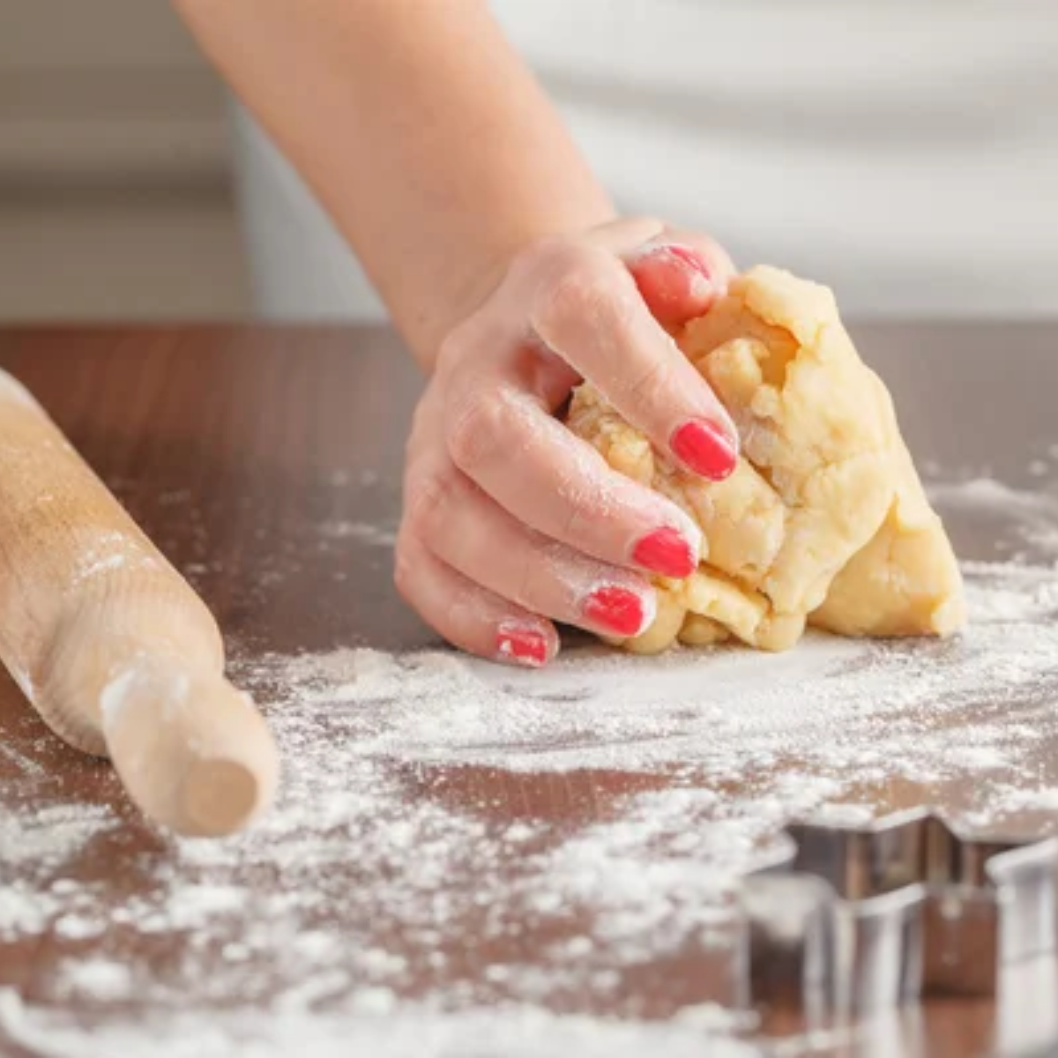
[request] What's the span of the metal cookie cutter at (x=892, y=913) along its longest direction? I need it in cm.
[reply] 7 centimeters
[request] Say the depth of the metal cookie cutter at (x=892, y=913). I need it in cm.
[reply] 66 centimeters
